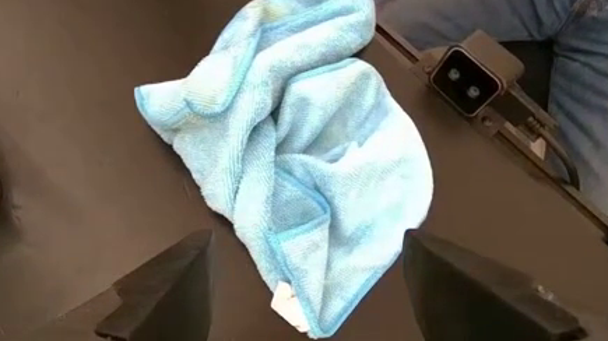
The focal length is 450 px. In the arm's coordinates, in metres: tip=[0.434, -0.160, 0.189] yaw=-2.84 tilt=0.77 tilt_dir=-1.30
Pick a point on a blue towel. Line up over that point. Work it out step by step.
Blue towel: pixel (288, 130)
Going straight down, the gripper lands at: (280, 332)
Offset right in the picture: about 0.005 m
Offset up in the picture: about 0.120 m
Picture right, in the arm's axes = (cos(yaw), sin(yaw)) = (cos(-2.84), sin(-2.84)) = (-0.955, -0.297)
Picture up, in the arm's axes = (-sin(yaw), cos(yaw)) = (0.297, -0.955)
Move = offset right * picture right + offset up * picture up = 0.005 * (-0.955, -0.297) + 0.120 * (0.297, -0.955) = (0.031, -0.116) m
Target = tip + move = (0.434, -0.160) + (0.031, -0.116) = (0.465, -0.276) m
Distance to move = sqrt(0.031^2 + (-0.116)^2) = 0.120 m
Lined up before the move (within 0.02 m)? 0.120 >= 0.02, so no
